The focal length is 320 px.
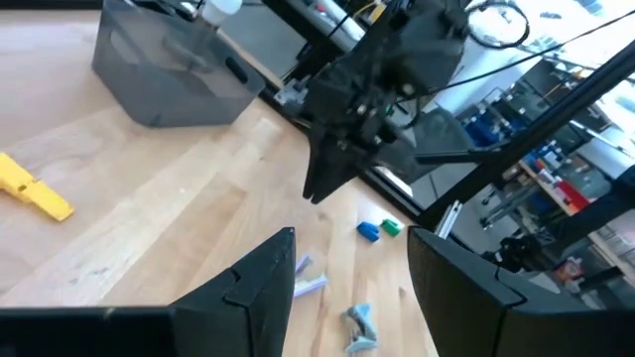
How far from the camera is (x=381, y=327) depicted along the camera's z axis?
41.9cm

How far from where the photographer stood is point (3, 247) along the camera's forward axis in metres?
0.22

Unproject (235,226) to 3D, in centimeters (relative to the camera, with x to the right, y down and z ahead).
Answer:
(-9.8, 5.2, 37.4)

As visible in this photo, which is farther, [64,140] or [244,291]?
[64,140]

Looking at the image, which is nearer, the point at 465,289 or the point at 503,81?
the point at 465,289

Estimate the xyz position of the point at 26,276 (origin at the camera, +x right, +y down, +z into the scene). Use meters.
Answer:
(-0.199, 0.064, 0.216)

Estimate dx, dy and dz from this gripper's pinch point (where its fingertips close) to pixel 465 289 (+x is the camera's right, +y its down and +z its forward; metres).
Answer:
(0.022, 0.005, -0.039)

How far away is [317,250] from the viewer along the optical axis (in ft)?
1.46

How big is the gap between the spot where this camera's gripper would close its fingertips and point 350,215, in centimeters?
46.7

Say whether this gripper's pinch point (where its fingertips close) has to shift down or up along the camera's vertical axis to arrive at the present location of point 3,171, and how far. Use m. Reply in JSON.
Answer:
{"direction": "up", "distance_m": 0.027}

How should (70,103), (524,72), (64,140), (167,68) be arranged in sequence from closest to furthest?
1. (64,140)
2. (70,103)
3. (167,68)
4. (524,72)

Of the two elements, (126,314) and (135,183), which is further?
(135,183)

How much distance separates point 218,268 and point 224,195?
0.10m

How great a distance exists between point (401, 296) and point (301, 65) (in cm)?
62.4

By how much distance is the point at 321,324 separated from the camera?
14.06 inches

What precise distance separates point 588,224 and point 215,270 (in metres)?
0.81

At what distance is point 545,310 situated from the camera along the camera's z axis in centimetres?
5.6

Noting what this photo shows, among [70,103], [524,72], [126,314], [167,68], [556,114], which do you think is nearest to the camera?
[126,314]

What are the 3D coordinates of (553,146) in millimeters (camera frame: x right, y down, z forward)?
(3514, -536, 4794)

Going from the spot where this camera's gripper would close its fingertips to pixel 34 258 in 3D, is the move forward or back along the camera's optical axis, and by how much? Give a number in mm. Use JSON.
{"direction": "forward", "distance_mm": 116}

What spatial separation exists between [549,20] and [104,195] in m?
5.28

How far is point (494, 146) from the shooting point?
2.131 ft

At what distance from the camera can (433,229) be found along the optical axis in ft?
2.41

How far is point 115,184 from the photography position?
12.12 inches

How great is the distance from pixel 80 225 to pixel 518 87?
18.592 feet

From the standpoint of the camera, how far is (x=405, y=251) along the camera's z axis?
0.62m

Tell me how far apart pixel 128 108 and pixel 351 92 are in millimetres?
266
